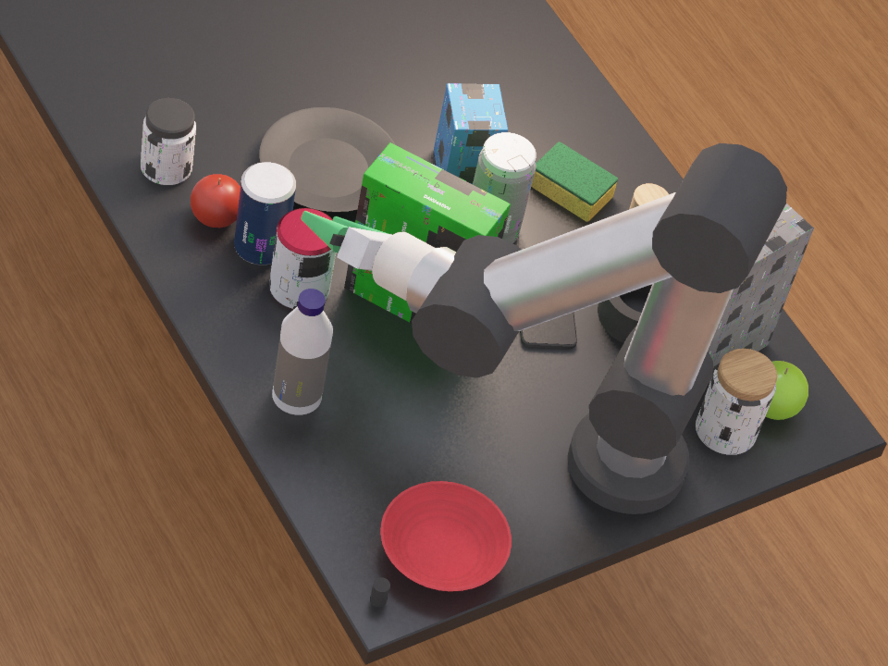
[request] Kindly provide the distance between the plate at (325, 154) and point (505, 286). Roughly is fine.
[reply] The vector from the plate at (325, 154) to point (505, 286) has a length of 2 feet.
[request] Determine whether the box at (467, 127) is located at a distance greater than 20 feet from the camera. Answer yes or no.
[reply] No
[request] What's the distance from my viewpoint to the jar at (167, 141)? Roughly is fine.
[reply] In this image, the depth of the jar at (167, 141) is roughly 10 feet.
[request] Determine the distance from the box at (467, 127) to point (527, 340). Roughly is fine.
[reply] The segment joining the box at (467, 127) and point (527, 340) has a length of 1 foot.
